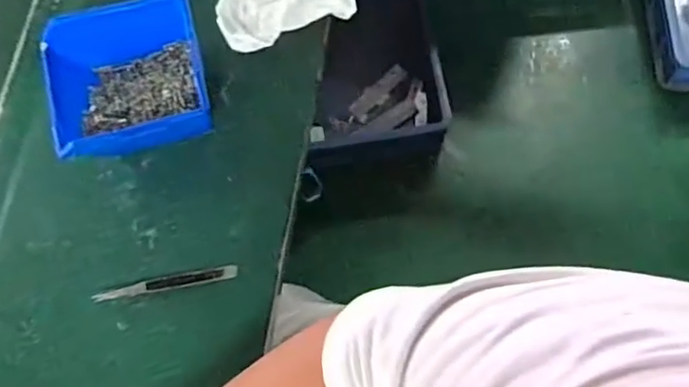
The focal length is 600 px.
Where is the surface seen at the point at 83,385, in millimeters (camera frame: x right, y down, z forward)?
(-212, 157, 500)

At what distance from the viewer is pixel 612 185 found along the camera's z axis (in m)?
1.297

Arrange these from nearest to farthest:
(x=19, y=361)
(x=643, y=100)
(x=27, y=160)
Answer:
(x=19, y=361) < (x=27, y=160) < (x=643, y=100)

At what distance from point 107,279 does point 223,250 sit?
98 mm

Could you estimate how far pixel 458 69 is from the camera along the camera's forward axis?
135.2 centimetres

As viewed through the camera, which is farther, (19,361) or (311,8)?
(311,8)

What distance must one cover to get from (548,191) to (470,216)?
189mm

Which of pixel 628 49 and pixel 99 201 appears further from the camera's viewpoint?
pixel 628 49

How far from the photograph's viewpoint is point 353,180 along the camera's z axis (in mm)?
1392

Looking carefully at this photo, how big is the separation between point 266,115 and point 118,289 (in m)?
0.199

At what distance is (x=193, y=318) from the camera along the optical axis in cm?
50.9

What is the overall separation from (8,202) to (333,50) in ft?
3.020

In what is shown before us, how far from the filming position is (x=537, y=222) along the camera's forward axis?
1.317m

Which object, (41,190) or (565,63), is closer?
(41,190)

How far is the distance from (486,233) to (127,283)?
962mm

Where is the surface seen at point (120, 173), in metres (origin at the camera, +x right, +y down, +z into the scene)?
(-0.198, -0.017, 0.555)

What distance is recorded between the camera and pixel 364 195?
4.559ft

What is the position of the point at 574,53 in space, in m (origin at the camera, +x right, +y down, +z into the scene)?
(0.528, -0.321, 1.342)

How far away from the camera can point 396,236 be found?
1377 mm

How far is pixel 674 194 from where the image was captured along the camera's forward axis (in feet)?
4.067

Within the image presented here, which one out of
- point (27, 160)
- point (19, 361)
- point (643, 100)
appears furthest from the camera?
point (643, 100)

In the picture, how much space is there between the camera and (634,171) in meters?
1.283

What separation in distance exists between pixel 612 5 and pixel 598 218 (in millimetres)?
635
